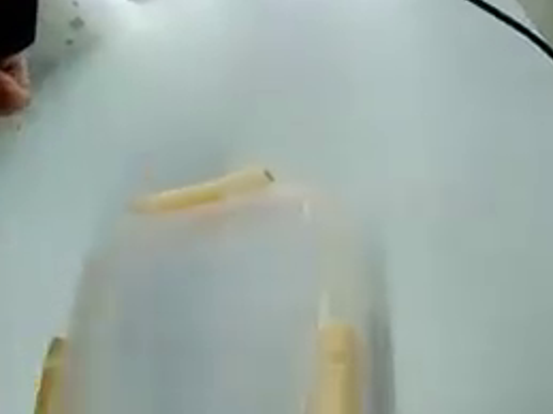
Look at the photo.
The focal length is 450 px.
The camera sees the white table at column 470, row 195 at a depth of 20.8 cm.
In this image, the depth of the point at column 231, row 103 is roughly 33.0 cm.
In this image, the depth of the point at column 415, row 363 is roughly 17.5 cm.
